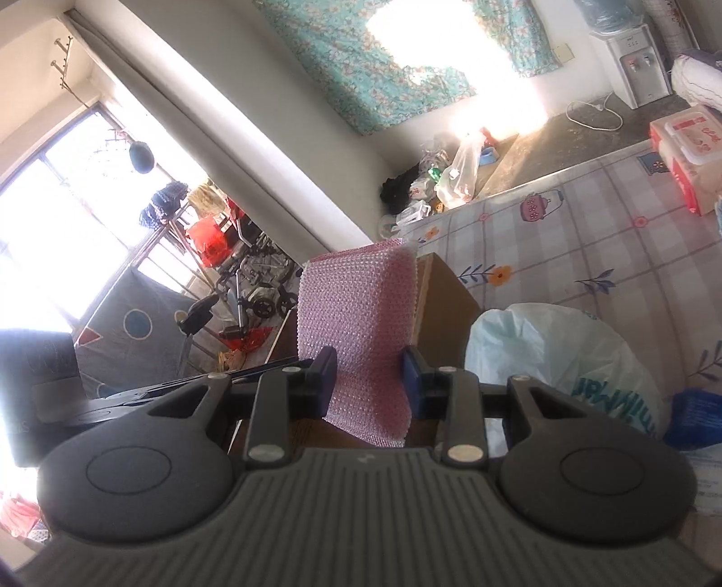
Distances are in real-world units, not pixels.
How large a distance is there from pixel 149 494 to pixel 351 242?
1.798m

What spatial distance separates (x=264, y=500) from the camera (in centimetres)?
4.4

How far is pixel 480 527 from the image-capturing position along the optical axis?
0.125 ft

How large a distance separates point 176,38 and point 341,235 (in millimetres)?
1420

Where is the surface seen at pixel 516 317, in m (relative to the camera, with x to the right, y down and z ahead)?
(0.120, 0.032, 0.252)

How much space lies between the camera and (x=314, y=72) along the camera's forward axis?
5.515 feet

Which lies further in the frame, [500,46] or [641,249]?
[500,46]

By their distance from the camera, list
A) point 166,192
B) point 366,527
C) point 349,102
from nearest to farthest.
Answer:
point 366,527 → point 349,102 → point 166,192

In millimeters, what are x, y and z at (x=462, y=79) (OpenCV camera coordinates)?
(497, -1027, 1491)

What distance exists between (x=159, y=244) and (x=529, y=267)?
270.8cm

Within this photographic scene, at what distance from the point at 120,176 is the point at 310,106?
1.767m

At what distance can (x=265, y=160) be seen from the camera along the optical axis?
157.1cm

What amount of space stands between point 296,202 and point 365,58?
2.868 ft

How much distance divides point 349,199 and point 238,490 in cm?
175.7

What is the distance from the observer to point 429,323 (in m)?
0.335

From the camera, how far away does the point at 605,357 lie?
0.679ft

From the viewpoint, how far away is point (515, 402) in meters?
0.076

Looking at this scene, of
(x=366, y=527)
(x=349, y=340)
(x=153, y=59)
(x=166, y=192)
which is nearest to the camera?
(x=366, y=527)

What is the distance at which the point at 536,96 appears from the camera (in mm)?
1416

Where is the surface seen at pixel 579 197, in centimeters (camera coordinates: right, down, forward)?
(31.3, -11.8, 41.8)

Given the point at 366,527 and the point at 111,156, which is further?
the point at 111,156

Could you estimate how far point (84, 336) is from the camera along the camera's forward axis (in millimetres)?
1721

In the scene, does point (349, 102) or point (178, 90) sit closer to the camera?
point (178, 90)
